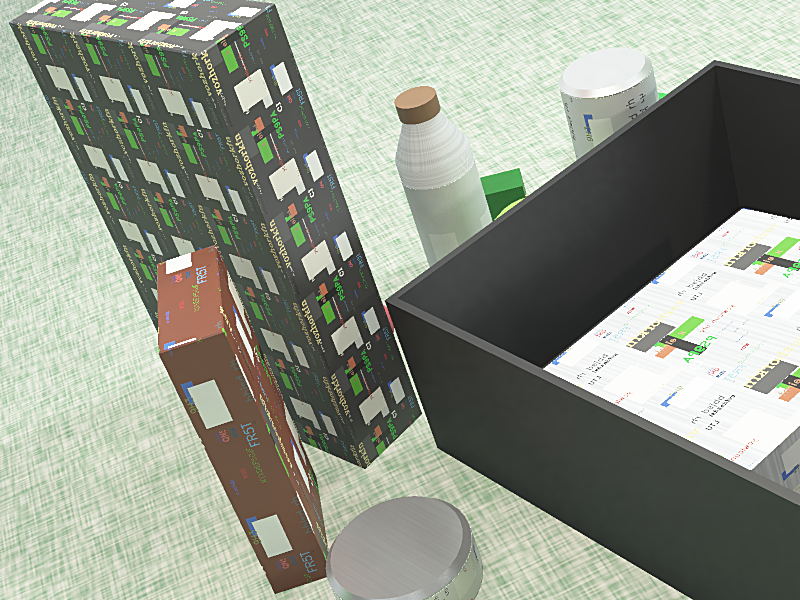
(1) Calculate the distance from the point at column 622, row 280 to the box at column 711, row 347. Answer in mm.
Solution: roughly 161mm
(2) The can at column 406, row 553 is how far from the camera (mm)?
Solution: roughly 777mm
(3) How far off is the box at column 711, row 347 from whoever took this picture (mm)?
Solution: roughly 797mm
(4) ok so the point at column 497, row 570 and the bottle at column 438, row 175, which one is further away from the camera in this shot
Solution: the bottle at column 438, row 175
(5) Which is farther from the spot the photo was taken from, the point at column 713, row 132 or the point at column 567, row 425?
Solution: the point at column 713, row 132
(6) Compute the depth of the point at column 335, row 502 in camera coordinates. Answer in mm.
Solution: roughly 881mm
